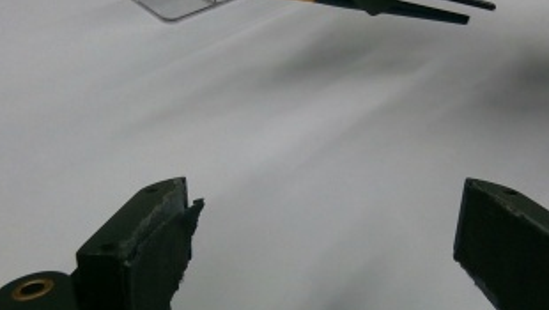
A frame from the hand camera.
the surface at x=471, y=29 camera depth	0.32 m
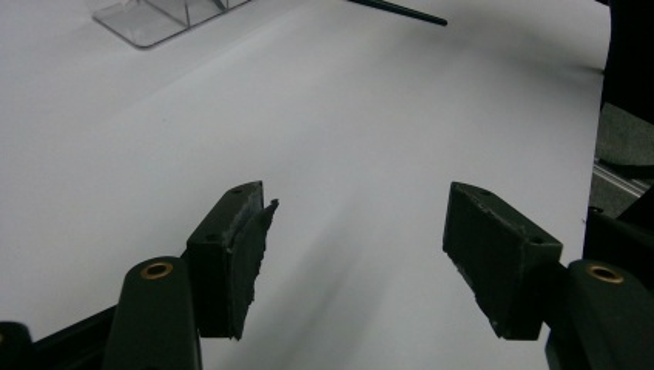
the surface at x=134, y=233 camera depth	0.16 m
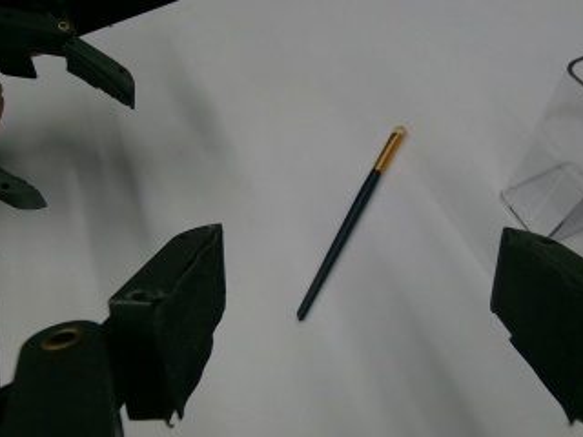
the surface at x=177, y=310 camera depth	0.07 m
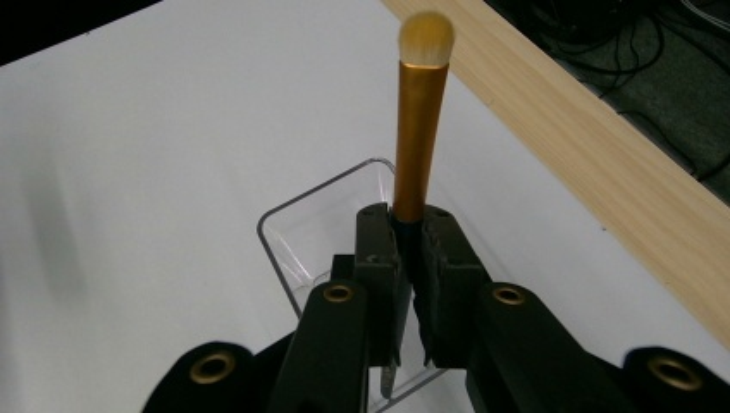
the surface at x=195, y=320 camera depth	0.24 m
